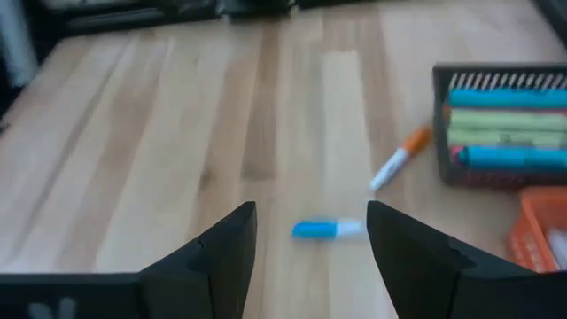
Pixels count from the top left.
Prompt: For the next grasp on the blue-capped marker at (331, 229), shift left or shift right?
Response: Right.

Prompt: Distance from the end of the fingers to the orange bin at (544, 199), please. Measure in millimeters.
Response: 182 millimeters.

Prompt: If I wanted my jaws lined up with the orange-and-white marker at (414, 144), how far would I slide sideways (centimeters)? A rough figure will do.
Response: 11 centimeters to the right.

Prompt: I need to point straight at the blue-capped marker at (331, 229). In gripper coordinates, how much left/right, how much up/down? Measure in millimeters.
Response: 29 millimeters to the right, then 84 millimeters down.

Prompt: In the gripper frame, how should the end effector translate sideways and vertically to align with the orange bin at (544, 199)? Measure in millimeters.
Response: 162 millimeters to the right, then 36 millimeters down.

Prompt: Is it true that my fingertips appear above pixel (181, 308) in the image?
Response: Yes.

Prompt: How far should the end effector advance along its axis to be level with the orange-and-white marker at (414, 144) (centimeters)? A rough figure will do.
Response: 17 centimeters.

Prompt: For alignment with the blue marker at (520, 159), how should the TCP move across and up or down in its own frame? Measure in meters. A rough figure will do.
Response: 0.17 meters to the right, then 0.02 meters down.

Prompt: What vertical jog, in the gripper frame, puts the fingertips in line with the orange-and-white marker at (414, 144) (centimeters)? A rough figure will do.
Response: 3 centimeters down.

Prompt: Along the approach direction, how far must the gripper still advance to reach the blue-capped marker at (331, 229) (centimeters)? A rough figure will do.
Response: 11 centimeters.

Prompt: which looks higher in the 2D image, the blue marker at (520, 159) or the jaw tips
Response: The blue marker at (520, 159).

